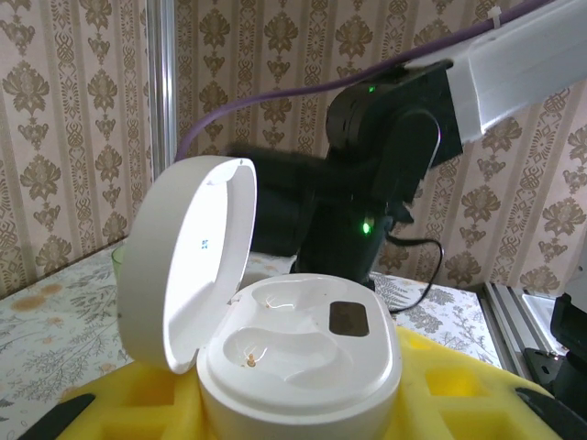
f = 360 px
**pixel (23, 230) further from lens than the charging case at (303, 361)
(Y/N)**
Y

**So how far away from us is pixel (401, 19) in this picture? Roughly is fine.**
approx. 62 cm

**Where along the depth axis is pixel (241, 38), counting from the camera? Roughly is fine.**
approx. 71 cm

